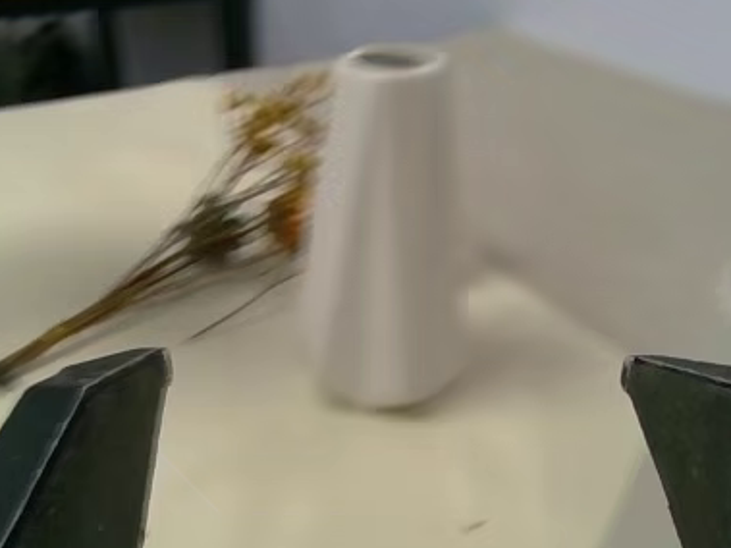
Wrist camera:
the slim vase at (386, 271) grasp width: 6.0 cm
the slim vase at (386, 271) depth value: 30.0 cm
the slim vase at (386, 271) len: 14.7 cm
